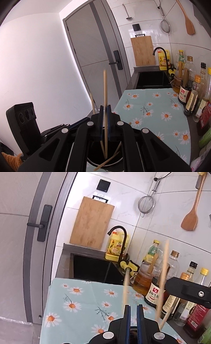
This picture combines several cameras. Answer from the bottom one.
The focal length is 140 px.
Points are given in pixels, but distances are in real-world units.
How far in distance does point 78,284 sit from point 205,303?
536mm

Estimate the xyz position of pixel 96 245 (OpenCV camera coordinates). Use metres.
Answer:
(-0.070, -0.098, 1.080)

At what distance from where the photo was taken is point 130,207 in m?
1.055

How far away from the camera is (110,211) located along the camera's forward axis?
101.7cm

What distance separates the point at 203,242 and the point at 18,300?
1494 millimetres

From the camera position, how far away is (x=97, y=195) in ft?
3.186

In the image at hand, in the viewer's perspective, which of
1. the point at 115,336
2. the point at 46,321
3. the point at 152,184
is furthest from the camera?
the point at 152,184

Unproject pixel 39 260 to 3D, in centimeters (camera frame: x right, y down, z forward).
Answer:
(-55.7, 0.4, 104.5)

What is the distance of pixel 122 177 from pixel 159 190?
306 mm

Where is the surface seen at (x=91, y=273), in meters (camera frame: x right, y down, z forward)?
(-0.108, 0.117, 1.057)

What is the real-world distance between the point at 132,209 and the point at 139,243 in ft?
0.971

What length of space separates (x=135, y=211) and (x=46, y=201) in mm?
720

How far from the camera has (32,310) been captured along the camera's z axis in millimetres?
1169

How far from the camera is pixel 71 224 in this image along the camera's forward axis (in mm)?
1009

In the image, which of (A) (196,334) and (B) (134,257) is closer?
(A) (196,334)

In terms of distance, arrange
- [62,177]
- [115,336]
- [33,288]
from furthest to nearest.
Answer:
1. [33,288]
2. [62,177]
3. [115,336]

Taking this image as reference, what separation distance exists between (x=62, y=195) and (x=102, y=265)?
0.623m

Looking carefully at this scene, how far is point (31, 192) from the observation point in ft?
2.833

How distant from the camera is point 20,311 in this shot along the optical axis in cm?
113.9

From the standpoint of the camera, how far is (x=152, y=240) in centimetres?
85.1

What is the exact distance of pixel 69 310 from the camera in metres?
0.402

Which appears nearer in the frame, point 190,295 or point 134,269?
point 190,295

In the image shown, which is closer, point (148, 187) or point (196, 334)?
point (196, 334)
